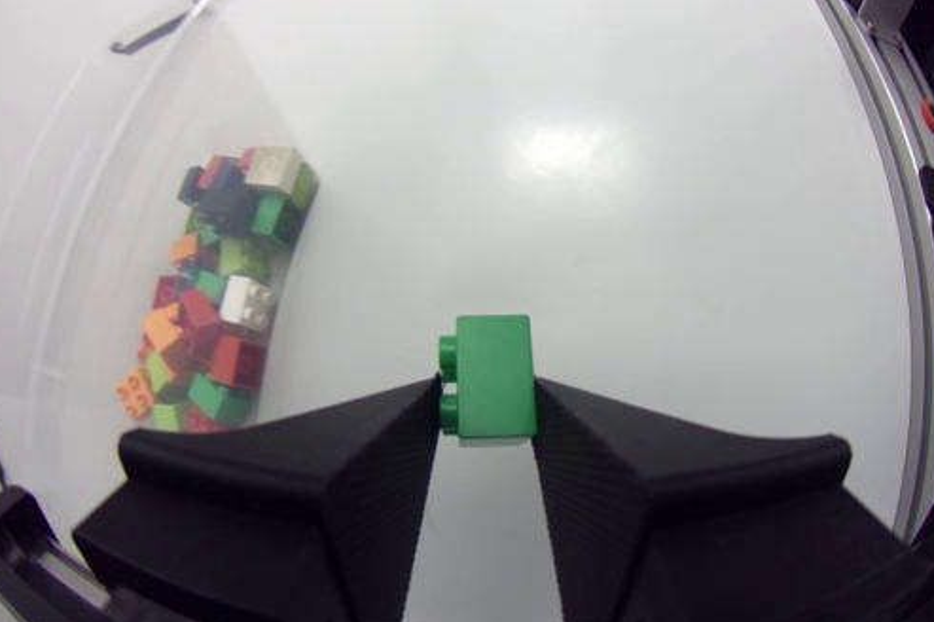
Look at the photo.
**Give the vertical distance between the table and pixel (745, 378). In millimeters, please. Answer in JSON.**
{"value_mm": 0}

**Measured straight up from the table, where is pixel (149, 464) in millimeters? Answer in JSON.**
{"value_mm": 207}

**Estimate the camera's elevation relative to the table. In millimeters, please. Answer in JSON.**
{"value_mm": 241}

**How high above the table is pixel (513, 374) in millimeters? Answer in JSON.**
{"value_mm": 138}

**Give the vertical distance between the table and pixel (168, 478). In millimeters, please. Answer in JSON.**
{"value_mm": 206}

